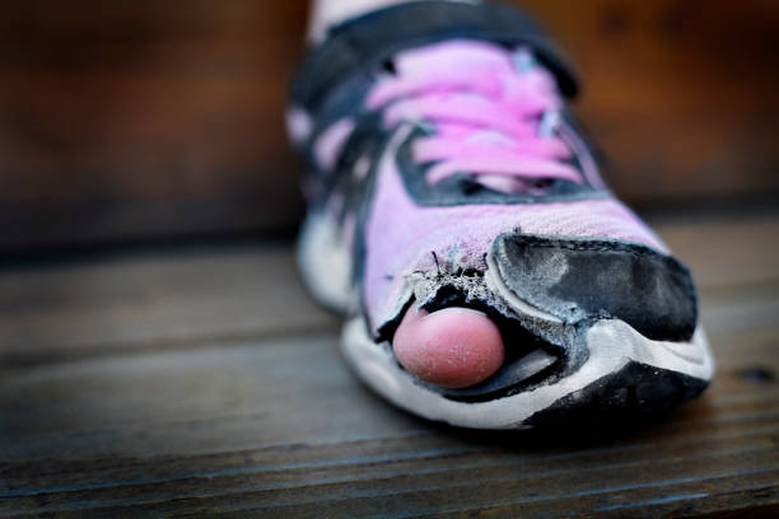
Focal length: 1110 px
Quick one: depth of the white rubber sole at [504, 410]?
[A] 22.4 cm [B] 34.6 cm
A
